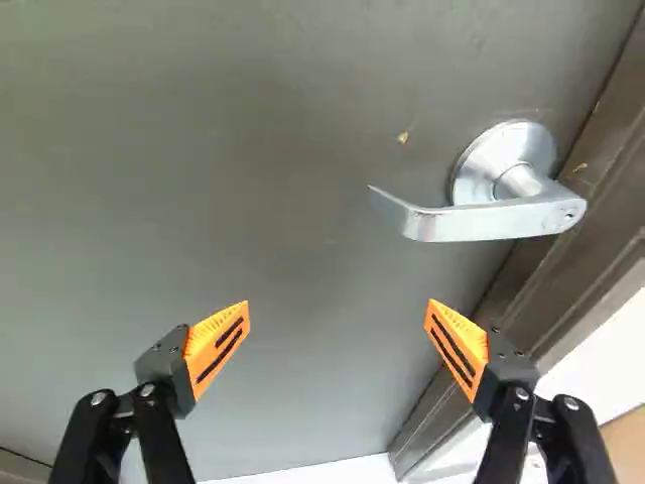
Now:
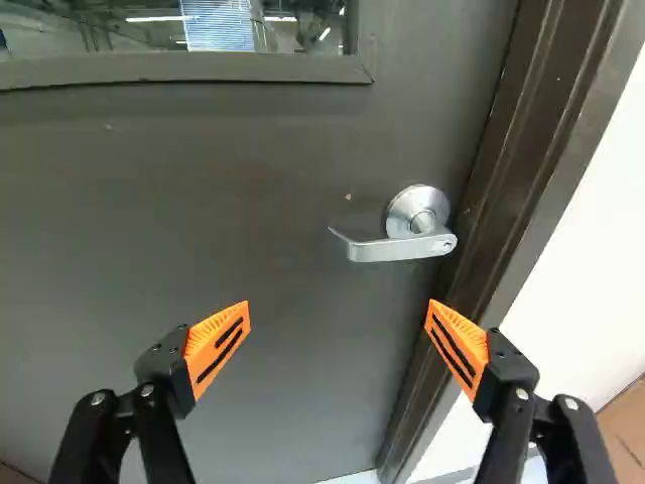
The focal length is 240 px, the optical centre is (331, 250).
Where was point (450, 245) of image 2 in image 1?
[573, 218]
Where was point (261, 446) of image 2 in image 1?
[272, 431]
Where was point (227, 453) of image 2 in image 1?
[236, 437]
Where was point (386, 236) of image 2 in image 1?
[451, 204]
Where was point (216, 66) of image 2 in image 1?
out of view
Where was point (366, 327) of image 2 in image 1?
[401, 320]
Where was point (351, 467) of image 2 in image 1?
[363, 448]
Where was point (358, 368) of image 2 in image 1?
[384, 363]
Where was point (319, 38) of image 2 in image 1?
out of view
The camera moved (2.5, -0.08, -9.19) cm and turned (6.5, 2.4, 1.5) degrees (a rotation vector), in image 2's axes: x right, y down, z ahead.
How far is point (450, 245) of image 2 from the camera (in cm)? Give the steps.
Match in image 1: (573, 218)
Lens distortion: small
Corrected for the turn = (573, 218) rotated by (-6.5, -2.4, -1.5) degrees = (551, 240)
Disparity in x = 551 − 450 = 101 px
Pixels from centre = 551 − 331 = 220 px
Depth = (focal length × move right − pixels from centre × move ahead) ÷ disparity = (240 × 2.5 − 220 × (-9.19)) ÷ 101 = (600 − (-2021.8)) ÷ 101 = 2621.8 ÷ 101 = 26.0 cm
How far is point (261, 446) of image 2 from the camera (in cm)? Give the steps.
Match in image 1: (272, 431)
Lens distortion: small
Corrected for the turn = (272, 431) rotated by (-6.5, -2.4, -1.5) degrees = (260, 482)
Disparity in y = 482 − 446 = 36 px
Pixels from centre = 482 − 250 = 232 px
Depth = (focal length × move down − pixels from centre × move ahead) ÷ disparity = (240 × (-0.08) − 232 × (-9.19)) ÷ 36 = (-19.2 − (-2132.08)) ÷ 36 = 2112.88 ÷ 36 = 58.7 cm
